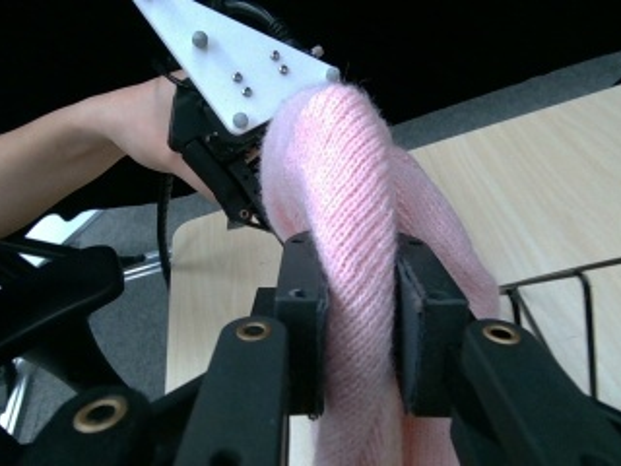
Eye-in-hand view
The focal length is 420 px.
distant one of the point at (344, 197), the point at (554, 317): The point at (554, 317)
the point at (352, 385) z-depth: 8 cm
est. distance the point at (344, 197) to the point at (554, 317): 34 cm
measured distance the point at (156, 101) to the point at (352, 385): 23 cm
est. distance the point at (354, 138) to the point at (616, 94): 54 cm
sensor-to-point at (552, 162) distance: 45 cm
